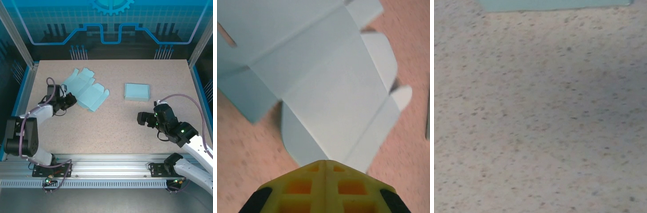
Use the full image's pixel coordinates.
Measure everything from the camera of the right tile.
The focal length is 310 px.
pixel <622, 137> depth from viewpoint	261 millimetres.
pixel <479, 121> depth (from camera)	296 millimetres.
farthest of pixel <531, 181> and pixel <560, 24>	Pixel <560, 24>.
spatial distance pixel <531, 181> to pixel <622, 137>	85 millimetres.
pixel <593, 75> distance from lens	284 millimetres.
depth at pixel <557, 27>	307 millimetres.
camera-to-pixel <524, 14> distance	321 millimetres.
